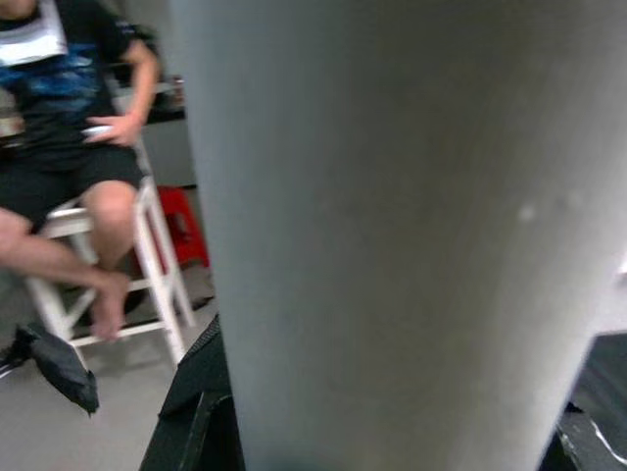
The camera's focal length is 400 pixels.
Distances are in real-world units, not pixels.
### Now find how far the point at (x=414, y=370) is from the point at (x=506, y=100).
0.036 m

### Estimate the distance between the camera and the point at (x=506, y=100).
0.044 m

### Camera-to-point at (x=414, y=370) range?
0.054 m

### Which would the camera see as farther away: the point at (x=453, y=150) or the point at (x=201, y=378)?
The point at (x=201, y=378)

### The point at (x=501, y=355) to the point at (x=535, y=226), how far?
0.019 m

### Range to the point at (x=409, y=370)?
0.055 m

